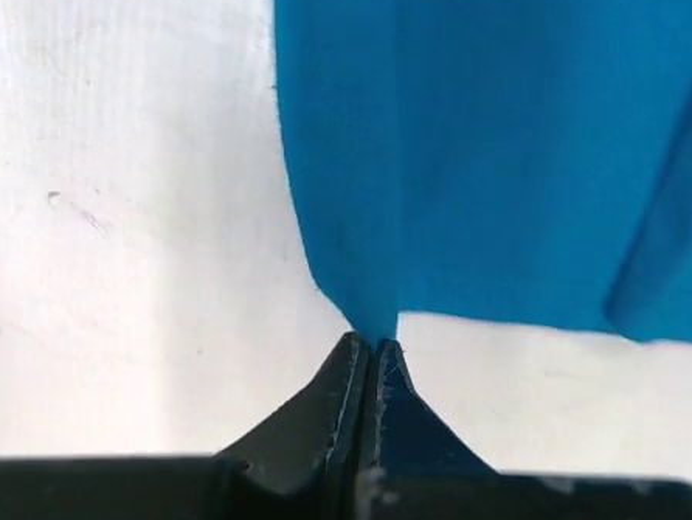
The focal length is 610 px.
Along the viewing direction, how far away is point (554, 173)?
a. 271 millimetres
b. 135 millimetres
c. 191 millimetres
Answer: c
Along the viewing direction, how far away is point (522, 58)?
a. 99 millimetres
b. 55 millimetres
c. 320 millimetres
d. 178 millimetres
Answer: d
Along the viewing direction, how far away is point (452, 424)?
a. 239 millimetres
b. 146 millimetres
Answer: a
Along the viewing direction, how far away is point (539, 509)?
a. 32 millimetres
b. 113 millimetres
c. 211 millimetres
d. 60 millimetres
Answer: a
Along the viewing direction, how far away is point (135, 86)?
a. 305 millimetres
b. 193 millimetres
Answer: b
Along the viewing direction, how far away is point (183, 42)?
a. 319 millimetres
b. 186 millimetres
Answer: b
